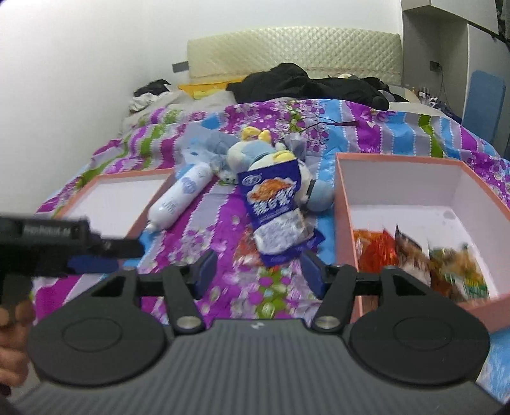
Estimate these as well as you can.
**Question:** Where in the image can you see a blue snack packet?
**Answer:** 276,211

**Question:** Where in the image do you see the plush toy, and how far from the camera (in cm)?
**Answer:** 271,160, 44.8 cm

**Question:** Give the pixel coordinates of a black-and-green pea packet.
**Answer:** I don't see a black-and-green pea packet.

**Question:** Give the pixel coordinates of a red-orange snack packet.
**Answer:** 247,246

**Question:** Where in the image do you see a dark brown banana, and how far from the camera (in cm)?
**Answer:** I don't see a dark brown banana.

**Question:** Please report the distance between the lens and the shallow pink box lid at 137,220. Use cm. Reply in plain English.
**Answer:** Along the camera's viewing axis, the shallow pink box lid at 137,220 is 44.2 cm out.

